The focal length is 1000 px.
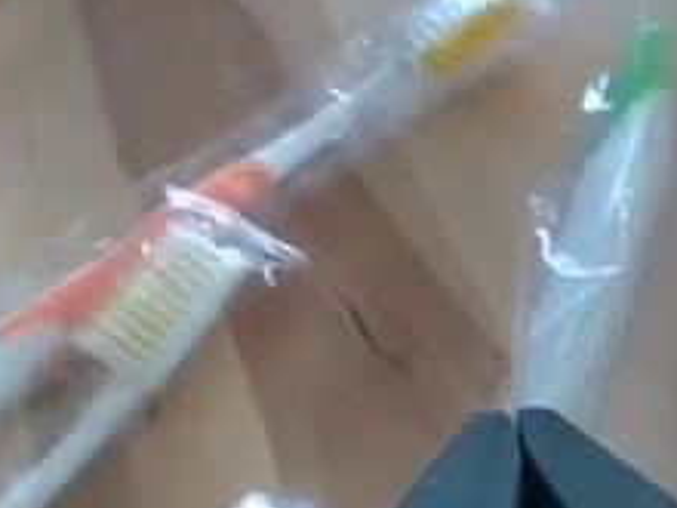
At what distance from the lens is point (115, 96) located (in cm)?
24.1

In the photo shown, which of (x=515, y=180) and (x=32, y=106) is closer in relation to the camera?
(x=515, y=180)

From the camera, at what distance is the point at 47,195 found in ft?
0.76

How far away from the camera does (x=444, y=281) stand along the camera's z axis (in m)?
0.17

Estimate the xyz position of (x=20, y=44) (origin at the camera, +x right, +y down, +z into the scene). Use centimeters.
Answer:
(-8.2, -5.5, 27.1)

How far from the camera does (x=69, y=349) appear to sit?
19.1 centimetres

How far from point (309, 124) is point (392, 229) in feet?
0.10

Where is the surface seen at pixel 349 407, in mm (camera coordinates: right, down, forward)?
(2, 26, 168)

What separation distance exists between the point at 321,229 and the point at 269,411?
38 millimetres

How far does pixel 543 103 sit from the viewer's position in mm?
187

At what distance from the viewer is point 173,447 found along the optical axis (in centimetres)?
17.8

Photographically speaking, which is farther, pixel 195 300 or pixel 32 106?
pixel 32 106

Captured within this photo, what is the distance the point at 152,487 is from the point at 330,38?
4.11 inches

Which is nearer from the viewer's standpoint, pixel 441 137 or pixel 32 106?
pixel 441 137

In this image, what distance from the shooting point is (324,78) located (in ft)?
0.69

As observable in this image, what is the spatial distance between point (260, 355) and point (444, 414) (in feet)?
0.13

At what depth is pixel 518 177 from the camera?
0.18 meters

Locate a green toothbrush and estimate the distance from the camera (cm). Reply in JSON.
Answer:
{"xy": [595, 217], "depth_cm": 16.9}
